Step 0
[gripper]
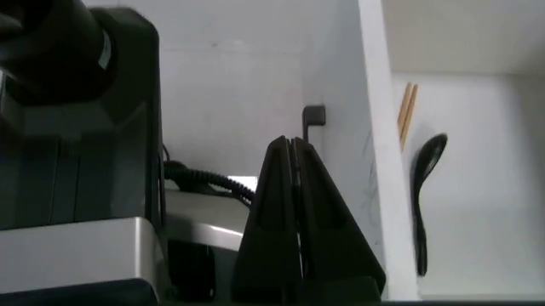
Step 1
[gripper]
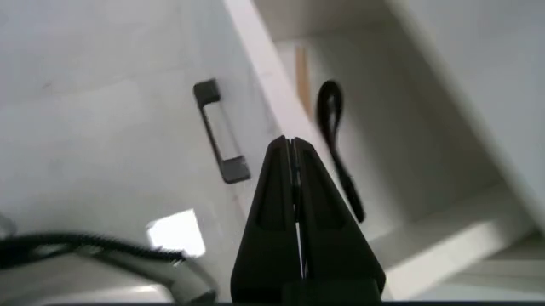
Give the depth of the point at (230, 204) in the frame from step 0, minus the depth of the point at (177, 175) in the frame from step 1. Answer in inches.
-5.1 inches
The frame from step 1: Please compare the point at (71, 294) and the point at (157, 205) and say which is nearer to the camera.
The point at (71, 294)
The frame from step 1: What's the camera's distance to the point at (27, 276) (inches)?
14.2 inches
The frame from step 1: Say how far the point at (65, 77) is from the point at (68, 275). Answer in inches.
21.1 inches
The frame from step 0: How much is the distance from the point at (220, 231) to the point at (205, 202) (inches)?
2.2 inches
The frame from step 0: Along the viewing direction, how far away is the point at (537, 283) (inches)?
13.1 inches
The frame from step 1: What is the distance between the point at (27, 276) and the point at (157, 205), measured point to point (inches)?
9.6 inches
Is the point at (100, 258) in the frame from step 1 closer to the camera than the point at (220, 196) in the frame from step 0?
Yes
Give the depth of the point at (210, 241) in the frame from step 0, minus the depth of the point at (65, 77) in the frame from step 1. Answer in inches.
-10.0 inches
